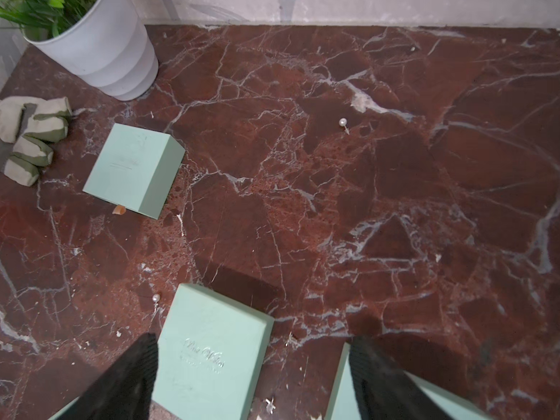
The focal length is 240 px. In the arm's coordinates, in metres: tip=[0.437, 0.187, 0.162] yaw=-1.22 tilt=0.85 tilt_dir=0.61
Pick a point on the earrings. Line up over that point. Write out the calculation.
Earrings: pixel (343, 121)
Spot straight below the gripper: (295, 319)
Gap right in the picture ≈ 0.062 m
Gap up in the picture ≈ 0.188 m
Picture right, in the arm's axes = (cos(yaw), sin(yaw)) = (cos(-1.22), sin(-1.22)) = (0.344, -0.939)
Picture up, in the arm's axes = (-sin(yaw), cos(yaw)) = (0.939, 0.344)
Move = gap right × picture right + gap up × picture up = 0.062 × (0.344, -0.939) + 0.188 × (0.939, 0.344) = (0.198, 0.006) m
Target = tip + move = (0.437, 0.187) + (0.198, 0.006) = (0.635, 0.193) m
Length of the move = √(0.198² + 0.006²) = 0.198 m
Lined up to begin with (within 0.02 m)? 0.198 ≥ 0.02, so no
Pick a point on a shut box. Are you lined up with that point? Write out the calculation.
Shut box: pixel (212, 347)
Spot straight below the gripper: (295, 319)
Gap right in the picture ≈ -0.068 m
Gap up in the picture ≈ -0.020 m
Picture right, in the arm's axes = (cos(yaw), sin(yaw)) = (cos(-1.22), sin(-1.22)) = (0.344, -0.939)
Picture up, in the arm's axes = (-sin(yaw), cos(yaw)) = (0.939, 0.344)
Move = gap right × picture right + gap up × picture up = -0.068 × (0.344, -0.939) + (-0.020) × (0.939, 0.344) = (-0.042, 0.057) m
Target = tip + move = (0.437, 0.187) + (-0.042, 0.057) = (0.395, 0.244) m
Length of the move = √((-0.042)² + 0.057²) = 0.071 m
Lined up (within 0.02 m)? 0.071 ≥ 0.02, so no
